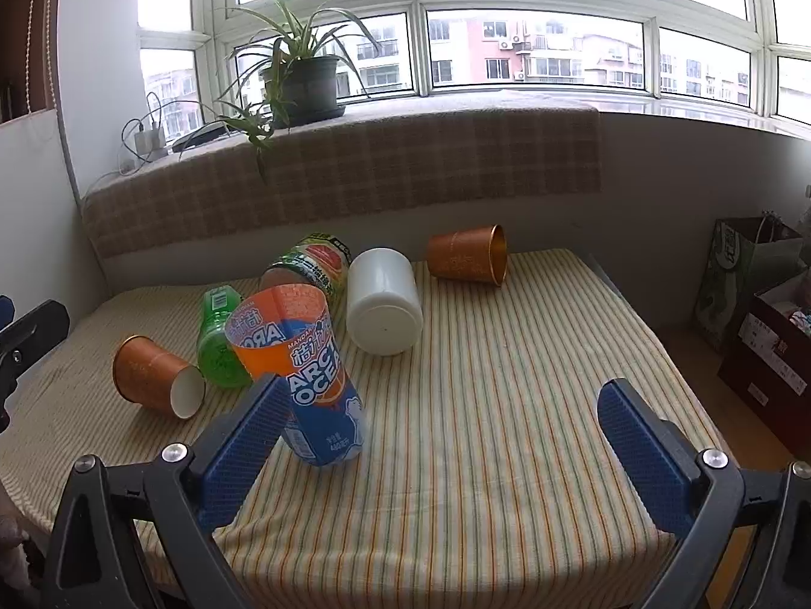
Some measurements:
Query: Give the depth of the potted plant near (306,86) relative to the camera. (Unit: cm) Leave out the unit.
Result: 56.8
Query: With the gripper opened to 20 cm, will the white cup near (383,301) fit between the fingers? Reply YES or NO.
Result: YES
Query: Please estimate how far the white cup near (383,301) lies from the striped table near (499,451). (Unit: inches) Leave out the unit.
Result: 6.3
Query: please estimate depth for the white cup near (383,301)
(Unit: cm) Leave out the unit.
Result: 32.2
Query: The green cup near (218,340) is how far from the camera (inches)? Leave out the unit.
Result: 11.4
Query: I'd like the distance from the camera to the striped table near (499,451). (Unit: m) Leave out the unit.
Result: 0.247
